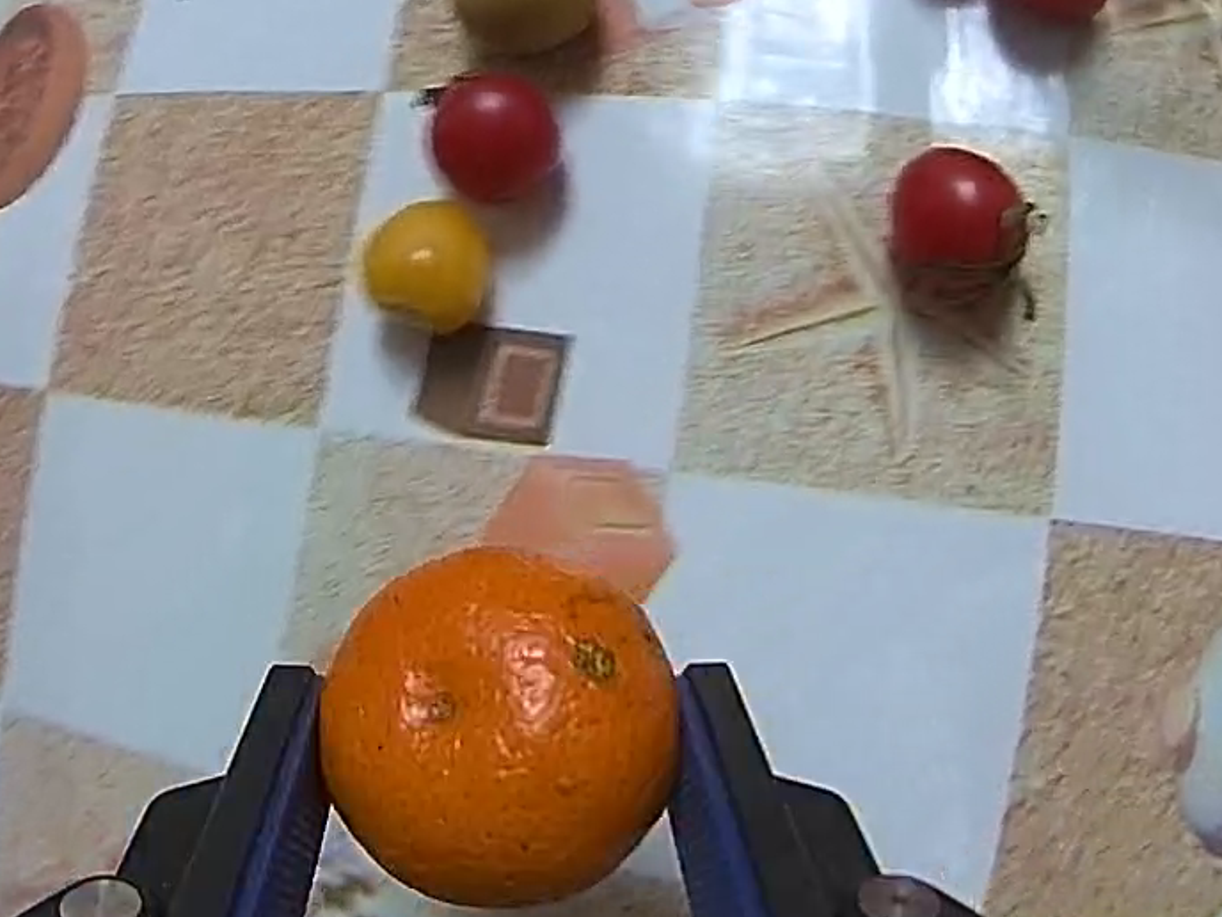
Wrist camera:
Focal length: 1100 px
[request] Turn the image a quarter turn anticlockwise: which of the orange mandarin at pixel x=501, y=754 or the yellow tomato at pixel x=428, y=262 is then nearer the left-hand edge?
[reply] The yellow tomato
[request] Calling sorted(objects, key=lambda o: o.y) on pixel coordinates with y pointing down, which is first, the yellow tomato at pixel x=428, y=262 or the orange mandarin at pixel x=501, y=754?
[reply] The yellow tomato
